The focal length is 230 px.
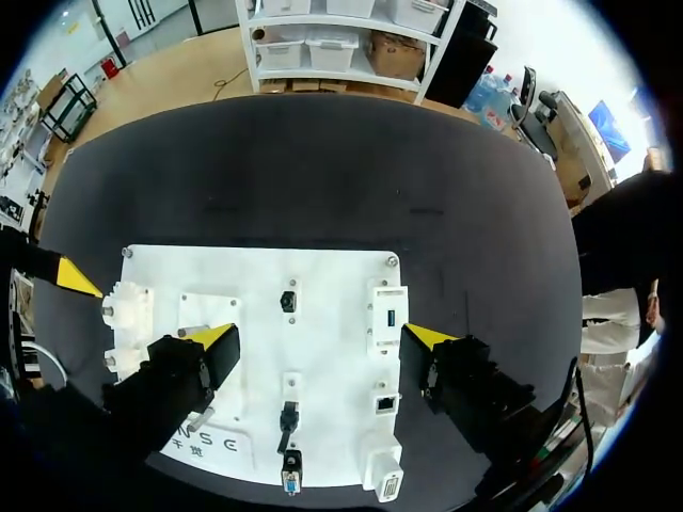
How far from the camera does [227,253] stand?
190 mm

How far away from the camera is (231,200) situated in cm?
20.9

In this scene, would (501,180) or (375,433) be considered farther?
(501,180)

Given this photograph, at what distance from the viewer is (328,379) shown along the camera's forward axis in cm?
16.8

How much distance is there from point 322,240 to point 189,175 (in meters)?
0.173

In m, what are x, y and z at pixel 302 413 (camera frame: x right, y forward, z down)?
(-0.023, 0.157, 0.142)

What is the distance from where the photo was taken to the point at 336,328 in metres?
0.180

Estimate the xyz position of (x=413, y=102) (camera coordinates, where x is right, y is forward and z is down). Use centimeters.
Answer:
(56.0, 119.0, -97.0)

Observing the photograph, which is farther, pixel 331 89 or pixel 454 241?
pixel 331 89

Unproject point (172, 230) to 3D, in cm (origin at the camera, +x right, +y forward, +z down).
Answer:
(-16.4, 19.6, -1.9)

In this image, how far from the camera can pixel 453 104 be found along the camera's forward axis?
1.185 metres

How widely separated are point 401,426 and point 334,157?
0.287 meters

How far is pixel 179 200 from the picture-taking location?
20.6 cm

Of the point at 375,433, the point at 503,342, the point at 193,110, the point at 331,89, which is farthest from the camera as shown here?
the point at 331,89

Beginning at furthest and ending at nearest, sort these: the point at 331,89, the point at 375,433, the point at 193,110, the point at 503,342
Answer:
the point at 331,89 → the point at 193,110 → the point at 503,342 → the point at 375,433

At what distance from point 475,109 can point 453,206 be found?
1.722 m

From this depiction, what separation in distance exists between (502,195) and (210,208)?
14.28 inches

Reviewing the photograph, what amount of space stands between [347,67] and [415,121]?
1171 mm

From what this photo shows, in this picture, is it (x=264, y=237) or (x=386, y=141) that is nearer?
(x=264, y=237)

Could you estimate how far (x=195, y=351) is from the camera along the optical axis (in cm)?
6.6

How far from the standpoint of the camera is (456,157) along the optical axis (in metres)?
0.246

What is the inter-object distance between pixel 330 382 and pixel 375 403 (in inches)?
1.67

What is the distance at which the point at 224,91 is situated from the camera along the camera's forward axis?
111.7 centimetres
